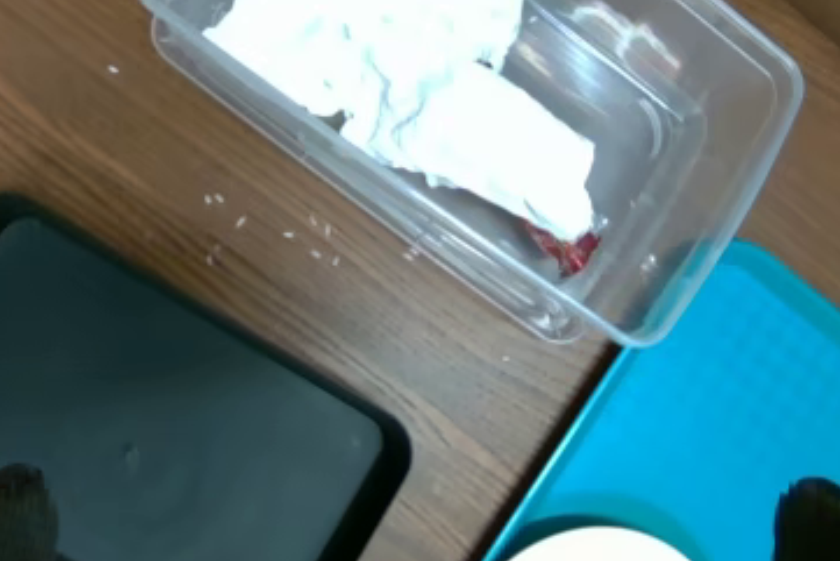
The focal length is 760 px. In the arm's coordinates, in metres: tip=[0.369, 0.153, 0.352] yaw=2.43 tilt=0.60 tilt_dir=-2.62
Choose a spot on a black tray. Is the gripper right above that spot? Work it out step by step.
Black tray: pixel (40, 361)
Going straight down, the gripper lands at: (283, 357)
Offset right in the picture ≈ -0.132 m
Offset up in the picture ≈ -0.003 m
Picture right, in the arm's axes = (cos(yaw), sin(yaw)) = (cos(2.43), sin(2.43)) = (-0.757, 0.653)
Picture up, in the arm's axes = (-sin(yaw), cos(yaw)) = (-0.653, -0.757)
Move = offset right × picture right + offset up × picture up = -0.132 × (-0.757, 0.653) + (-0.003) × (-0.653, -0.757) = (0.102, -0.084) m
Goal = tip + move = (0.369, 0.153) + (0.102, -0.084) = (0.471, 0.069) m
Length of the move = √(0.102² + (-0.084)²) = 0.132 m
Lined up (within 0.02 m)? 0.132 ≥ 0.02, so no
